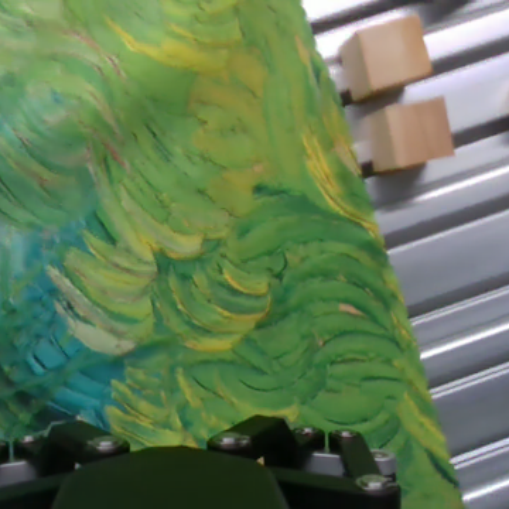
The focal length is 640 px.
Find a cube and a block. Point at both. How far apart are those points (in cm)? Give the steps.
Cube: pixel (409, 127), depth ≈ 29.7 cm
Block: pixel (383, 55), depth ≈ 29.5 cm
Gap in the image plane ≈ 3.5 cm
Depth gap = 29.7 - 29.5 = 0.2 cm
Distance = sqrt(gap in the image plane^2 + depth gap^2) = sqrt(3.5^2 + 0.2^2) = 3.5 cm
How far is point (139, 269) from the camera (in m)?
0.302
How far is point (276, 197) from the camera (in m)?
0.308
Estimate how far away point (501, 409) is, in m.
0.320
